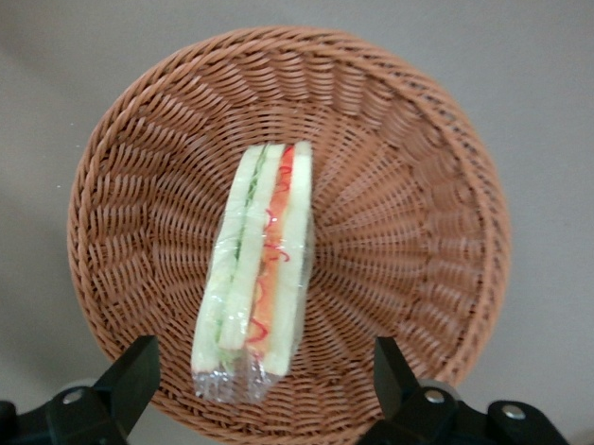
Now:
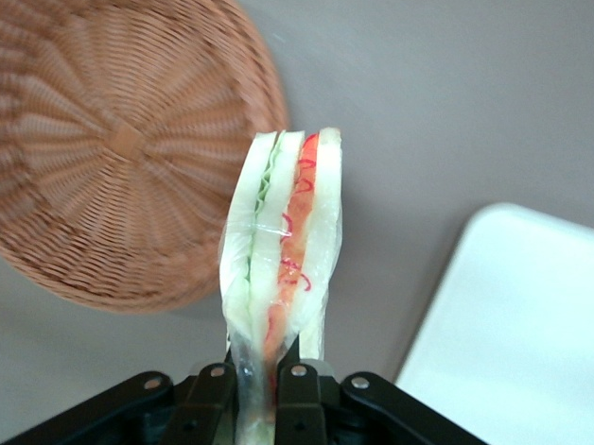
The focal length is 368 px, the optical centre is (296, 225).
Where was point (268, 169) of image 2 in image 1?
moved
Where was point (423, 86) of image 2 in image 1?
out of view
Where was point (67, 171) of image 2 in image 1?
[195, 250]
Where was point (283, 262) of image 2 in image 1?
moved
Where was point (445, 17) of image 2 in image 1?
out of view
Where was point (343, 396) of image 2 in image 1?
on the gripper
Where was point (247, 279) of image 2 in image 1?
moved
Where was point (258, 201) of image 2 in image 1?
moved
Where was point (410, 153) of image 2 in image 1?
[568, 361]
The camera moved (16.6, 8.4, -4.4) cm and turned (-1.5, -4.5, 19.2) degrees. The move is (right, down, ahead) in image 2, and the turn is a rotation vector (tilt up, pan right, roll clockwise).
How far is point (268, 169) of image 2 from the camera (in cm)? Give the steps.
Same point in image 1: it moved, so can't triangulate
Estimated depth ≈ 17.8 cm
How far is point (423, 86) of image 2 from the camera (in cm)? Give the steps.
Same point in image 1: out of view, so can't triangulate
Estimated depth ≈ 30.9 cm
